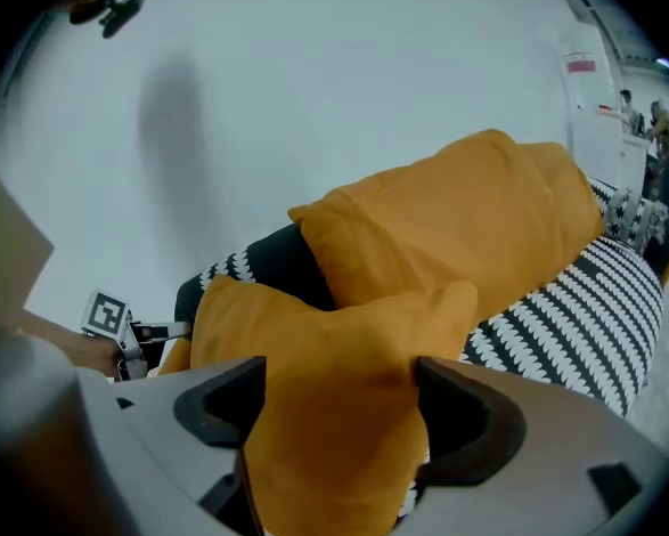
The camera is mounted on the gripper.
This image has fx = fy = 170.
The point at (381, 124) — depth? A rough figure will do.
35 centimeters
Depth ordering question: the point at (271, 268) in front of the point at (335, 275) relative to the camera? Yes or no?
no
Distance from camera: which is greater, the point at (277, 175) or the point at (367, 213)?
the point at (277, 175)
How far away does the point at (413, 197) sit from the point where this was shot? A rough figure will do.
25 centimeters
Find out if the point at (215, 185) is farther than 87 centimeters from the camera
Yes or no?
no
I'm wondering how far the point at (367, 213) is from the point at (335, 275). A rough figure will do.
11 centimeters
